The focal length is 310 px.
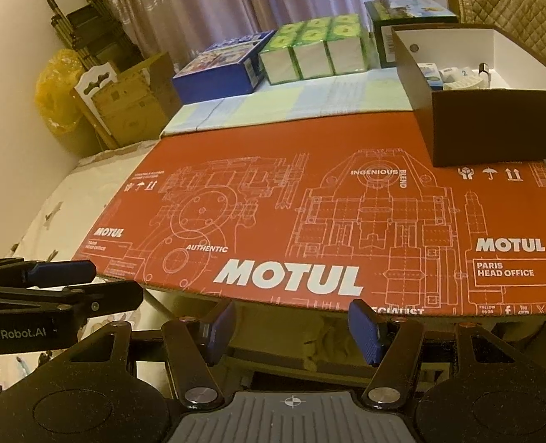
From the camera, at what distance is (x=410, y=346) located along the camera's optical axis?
2.91 inches

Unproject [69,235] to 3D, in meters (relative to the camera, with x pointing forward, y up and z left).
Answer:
(1.145, -0.054, 0.884)

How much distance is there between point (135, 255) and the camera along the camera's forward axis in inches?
18.02

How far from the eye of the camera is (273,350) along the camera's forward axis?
0.692m

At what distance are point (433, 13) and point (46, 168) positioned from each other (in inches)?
77.09

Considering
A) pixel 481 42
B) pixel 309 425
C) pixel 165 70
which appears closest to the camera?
pixel 309 425

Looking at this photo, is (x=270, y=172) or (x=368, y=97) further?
(x=368, y=97)

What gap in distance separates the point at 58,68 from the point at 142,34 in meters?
0.710

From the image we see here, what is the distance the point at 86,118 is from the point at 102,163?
0.307 metres

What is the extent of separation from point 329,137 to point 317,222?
0.196 meters

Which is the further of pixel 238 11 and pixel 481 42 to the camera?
pixel 238 11

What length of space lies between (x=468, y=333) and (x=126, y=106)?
1628 millimetres

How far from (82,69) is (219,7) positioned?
34.48 inches

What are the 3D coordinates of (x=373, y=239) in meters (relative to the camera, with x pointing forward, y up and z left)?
(0.343, -0.021, -0.114)

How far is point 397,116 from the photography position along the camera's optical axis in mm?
500

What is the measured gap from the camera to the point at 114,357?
0.218 ft

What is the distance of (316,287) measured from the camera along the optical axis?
1.068 feet

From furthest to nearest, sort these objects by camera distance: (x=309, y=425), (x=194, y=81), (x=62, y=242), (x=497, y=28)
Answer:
(x=62, y=242), (x=194, y=81), (x=497, y=28), (x=309, y=425)

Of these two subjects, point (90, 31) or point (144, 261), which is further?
point (90, 31)

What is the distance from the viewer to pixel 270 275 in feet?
1.165

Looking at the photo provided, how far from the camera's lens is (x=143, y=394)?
0.054 m

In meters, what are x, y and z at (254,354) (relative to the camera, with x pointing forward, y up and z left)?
(0.727, -0.328, 0.048)

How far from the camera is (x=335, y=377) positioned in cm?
59.2
